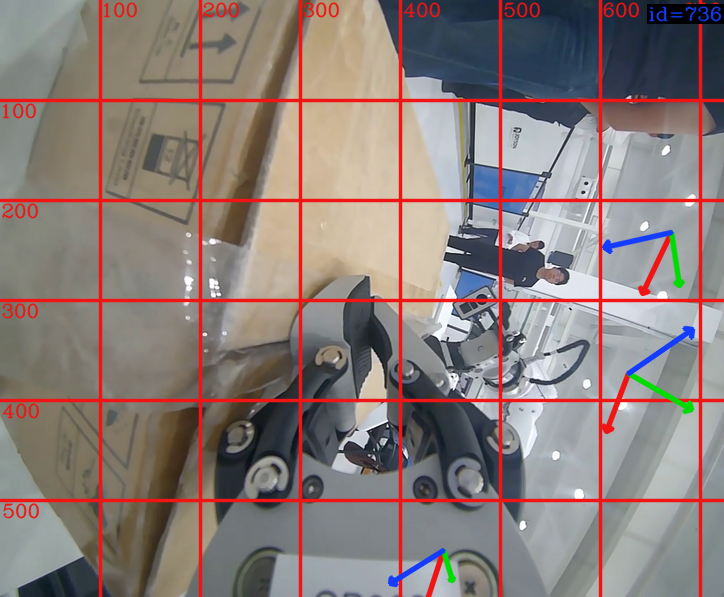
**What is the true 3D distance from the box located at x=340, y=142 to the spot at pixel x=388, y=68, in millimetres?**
43 millimeters.

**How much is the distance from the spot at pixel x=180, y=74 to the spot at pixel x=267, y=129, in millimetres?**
38 millimeters.

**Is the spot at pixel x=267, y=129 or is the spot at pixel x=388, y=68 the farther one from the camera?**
The spot at pixel x=388, y=68.

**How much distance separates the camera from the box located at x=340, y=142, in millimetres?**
92 millimeters.

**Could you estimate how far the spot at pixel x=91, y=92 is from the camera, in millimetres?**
96 millimeters.

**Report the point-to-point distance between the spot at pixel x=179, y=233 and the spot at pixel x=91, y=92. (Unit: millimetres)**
92 millimeters.

